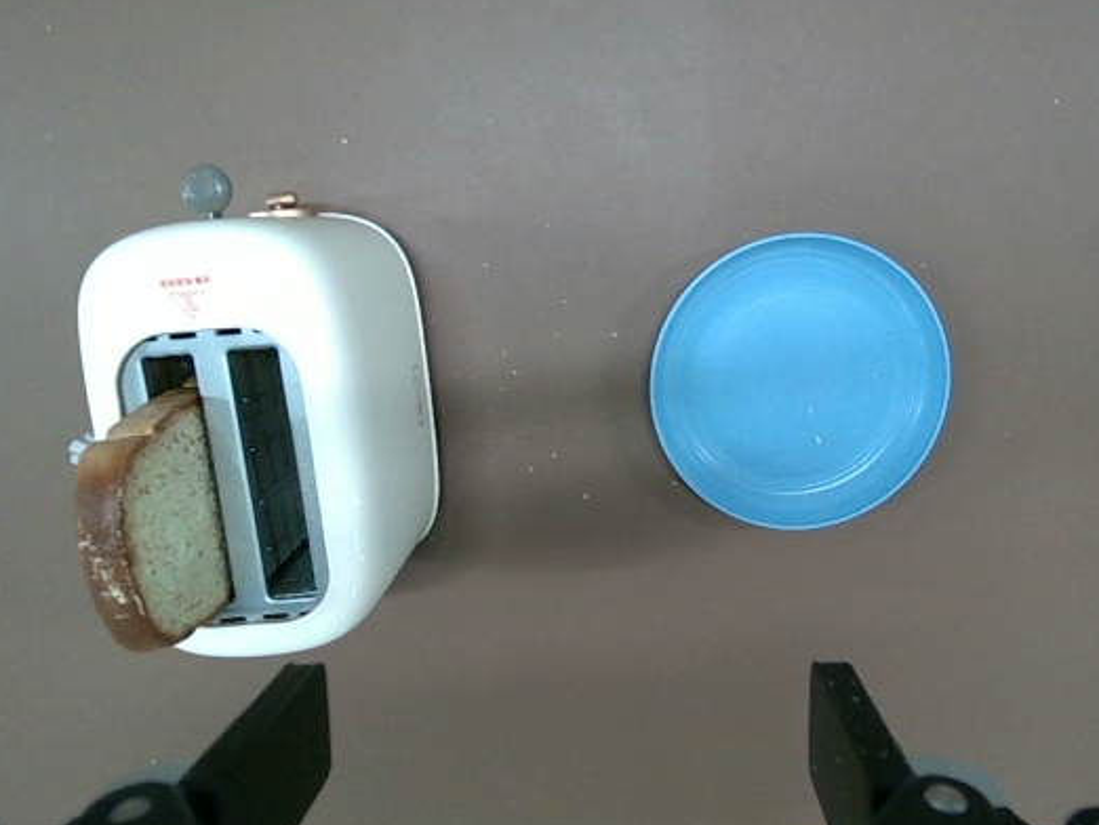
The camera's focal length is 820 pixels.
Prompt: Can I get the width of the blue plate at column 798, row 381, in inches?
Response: 7.8

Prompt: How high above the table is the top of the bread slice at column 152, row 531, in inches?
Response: 9.3

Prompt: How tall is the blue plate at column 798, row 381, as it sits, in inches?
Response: 0.7

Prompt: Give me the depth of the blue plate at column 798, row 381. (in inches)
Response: 21.8

